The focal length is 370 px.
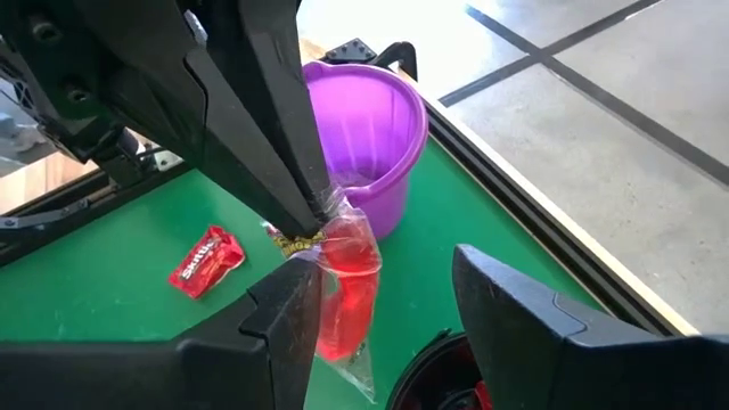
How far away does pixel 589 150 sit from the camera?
1417 mm

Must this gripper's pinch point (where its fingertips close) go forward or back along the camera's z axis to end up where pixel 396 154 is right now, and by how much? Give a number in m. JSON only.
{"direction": "forward", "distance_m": 0.288}

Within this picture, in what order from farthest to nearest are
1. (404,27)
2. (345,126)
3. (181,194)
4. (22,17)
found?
(404,27)
(181,194)
(345,126)
(22,17)

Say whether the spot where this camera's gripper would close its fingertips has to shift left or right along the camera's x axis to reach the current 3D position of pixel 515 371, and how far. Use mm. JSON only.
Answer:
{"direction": "right", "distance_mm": 20}

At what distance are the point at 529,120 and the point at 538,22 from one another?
73.5 centimetres

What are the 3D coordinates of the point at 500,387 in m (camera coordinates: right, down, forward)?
(0.030, 0.040, 0.079)

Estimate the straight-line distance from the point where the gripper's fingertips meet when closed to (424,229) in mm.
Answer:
297

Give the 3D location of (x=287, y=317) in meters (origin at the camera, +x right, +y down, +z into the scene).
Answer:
(-0.014, 0.021, 0.068)

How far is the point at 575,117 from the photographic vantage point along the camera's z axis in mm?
1520

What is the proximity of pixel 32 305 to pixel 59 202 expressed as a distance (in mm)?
143

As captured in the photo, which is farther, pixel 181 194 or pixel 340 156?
pixel 181 194

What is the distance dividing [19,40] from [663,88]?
202.7 centimetres

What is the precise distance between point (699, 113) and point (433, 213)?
5.418 feet

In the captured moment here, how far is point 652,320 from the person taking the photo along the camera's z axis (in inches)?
11.92

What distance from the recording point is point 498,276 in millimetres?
83

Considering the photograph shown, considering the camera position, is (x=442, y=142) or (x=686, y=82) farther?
(x=686, y=82)

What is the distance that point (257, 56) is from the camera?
9.0cm

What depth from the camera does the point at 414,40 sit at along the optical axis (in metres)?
2.015

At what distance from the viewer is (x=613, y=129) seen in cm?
145.7

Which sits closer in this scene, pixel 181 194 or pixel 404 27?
pixel 181 194

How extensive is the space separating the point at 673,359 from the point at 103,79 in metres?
0.128

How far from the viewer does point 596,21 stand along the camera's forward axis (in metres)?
1.852

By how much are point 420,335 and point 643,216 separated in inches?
49.54

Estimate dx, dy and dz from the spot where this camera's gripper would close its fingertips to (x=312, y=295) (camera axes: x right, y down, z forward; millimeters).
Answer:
(-22, 3, -22)

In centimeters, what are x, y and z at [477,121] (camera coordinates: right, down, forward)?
(49.4, -34.9, 159.2)

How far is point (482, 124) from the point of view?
62.18 inches

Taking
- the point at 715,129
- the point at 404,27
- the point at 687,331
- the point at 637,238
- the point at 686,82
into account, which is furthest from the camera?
the point at 404,27
